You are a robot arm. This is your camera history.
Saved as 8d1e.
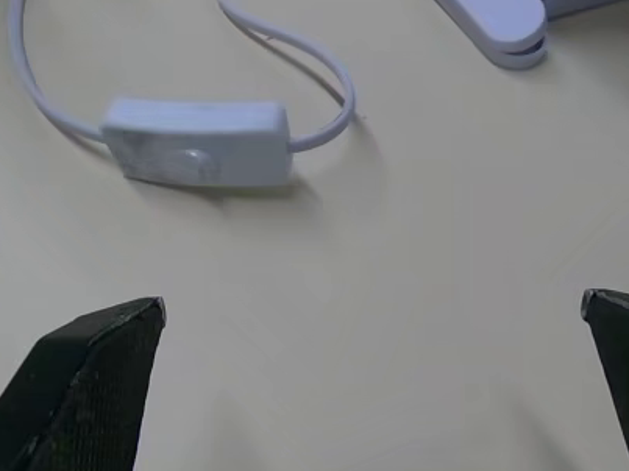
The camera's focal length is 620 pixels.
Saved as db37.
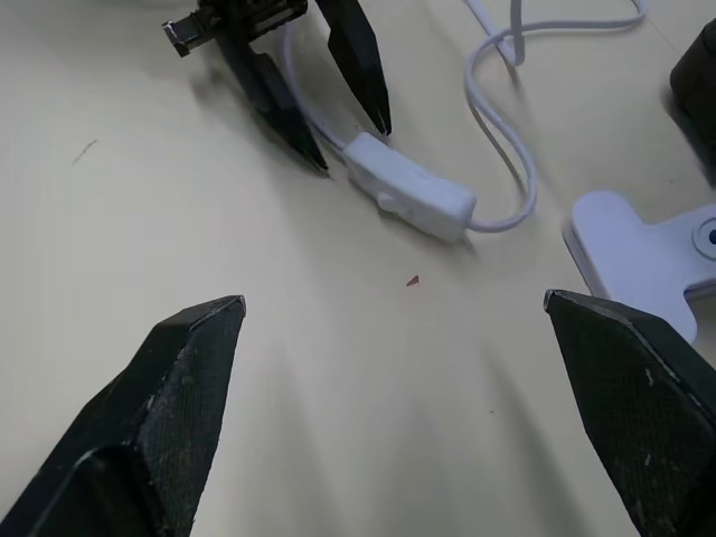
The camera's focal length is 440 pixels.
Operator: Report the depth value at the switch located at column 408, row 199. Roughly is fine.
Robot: From the lens, the switch located at column 408, row 199 is about 18 cm away.
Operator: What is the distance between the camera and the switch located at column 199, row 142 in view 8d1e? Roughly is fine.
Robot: Along the camera's viewing axis, the switch located at column 199, row 142 in view 8d1e is 18 cm out.
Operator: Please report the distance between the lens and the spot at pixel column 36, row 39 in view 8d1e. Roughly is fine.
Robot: From the look of it, the spot at pixel column 36, row 39 in view 8d1e is 24 cm from the camera.
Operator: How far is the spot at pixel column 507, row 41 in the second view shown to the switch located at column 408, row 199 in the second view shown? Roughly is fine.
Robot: Measured in 3D, the distance from the spot at pixel column 507, row 41 in the second view shown to the switch located at column 408, row 199 in the second view shown is 15 cm.
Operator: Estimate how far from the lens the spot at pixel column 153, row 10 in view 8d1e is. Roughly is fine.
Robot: The distance from the camera to the spot at pixel column 153, row 10 in view 8d1e is 26 cm.
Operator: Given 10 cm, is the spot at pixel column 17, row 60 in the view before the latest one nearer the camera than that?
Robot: No.
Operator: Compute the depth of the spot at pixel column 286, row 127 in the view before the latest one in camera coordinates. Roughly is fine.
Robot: The scene depth at the spot at pixel column 286, row 127 in the view before the latest one is 18 cm.
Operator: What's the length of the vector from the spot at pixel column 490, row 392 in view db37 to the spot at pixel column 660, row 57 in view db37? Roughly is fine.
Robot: The Euclidean distance from the spot at pixel column 490, row 392 in view db37 to the spot at pixel column 660, row 57 in view db37 measures 25 cm.
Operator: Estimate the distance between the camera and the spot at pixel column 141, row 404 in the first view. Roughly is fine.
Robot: The spot at pixel column 141, row 404 in the first view is at a depth of 9 cm.
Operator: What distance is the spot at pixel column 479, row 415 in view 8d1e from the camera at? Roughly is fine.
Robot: The distance from the camera to the spot at pixel column 479, row 415 in view 8d1e is 16 cm.
